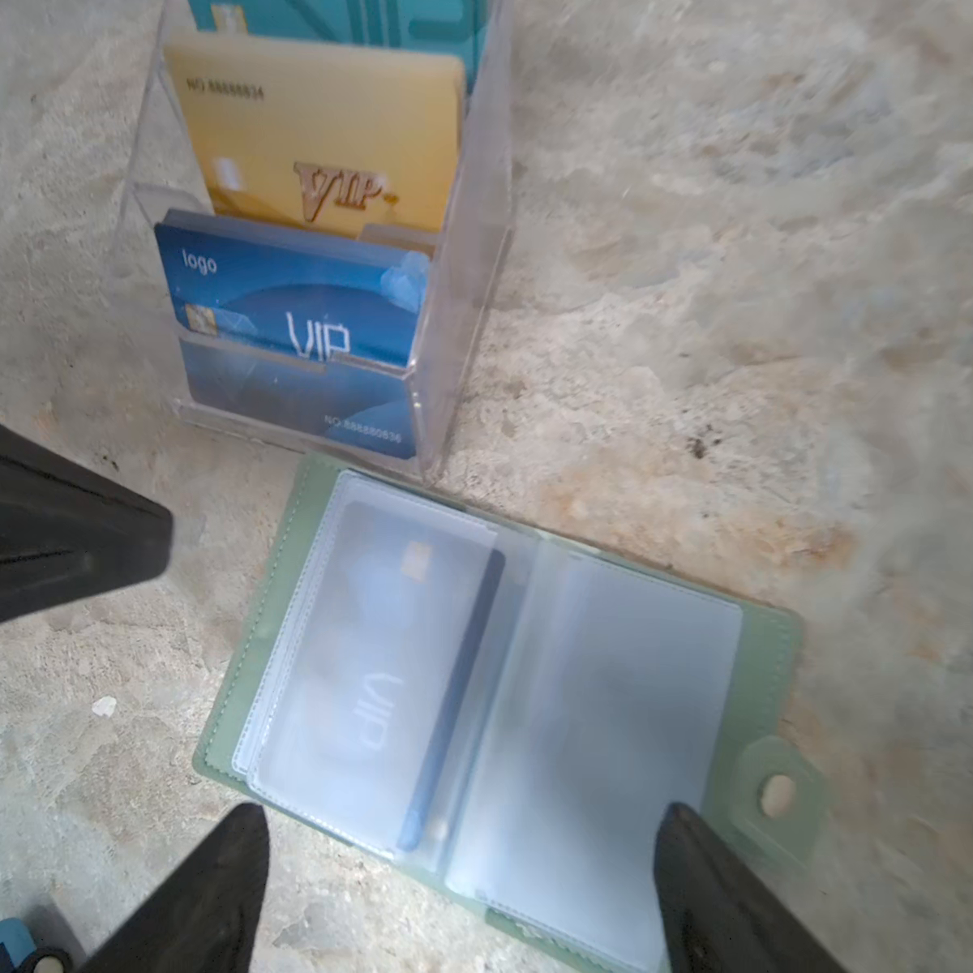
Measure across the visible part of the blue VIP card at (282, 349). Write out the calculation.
True size: about 6.1 cm
Edges: (269, 422), (305, 231)
Apparent size = sqrt((305 - 269)^2 + (422 - 231)^2) = 194 px
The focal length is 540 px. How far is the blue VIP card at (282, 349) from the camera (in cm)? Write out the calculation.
Depth = focal length * true size / apparent size = 540 * 6.1 / 194 = 17.0 cm
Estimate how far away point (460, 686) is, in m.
0.163
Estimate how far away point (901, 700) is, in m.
0.150
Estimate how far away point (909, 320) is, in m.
0.167
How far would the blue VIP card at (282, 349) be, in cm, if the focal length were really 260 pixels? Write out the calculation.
Depth = focal length * true size / apparent size = 260 * 6.1 / 194 = 8.2 cm
